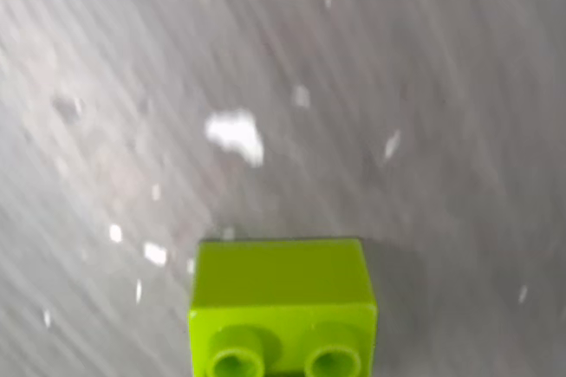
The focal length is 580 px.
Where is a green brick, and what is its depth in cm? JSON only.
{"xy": [282, 315], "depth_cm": 9.5}
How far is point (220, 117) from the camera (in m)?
0.099
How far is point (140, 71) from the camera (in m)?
0.094
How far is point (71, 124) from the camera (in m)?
0.098
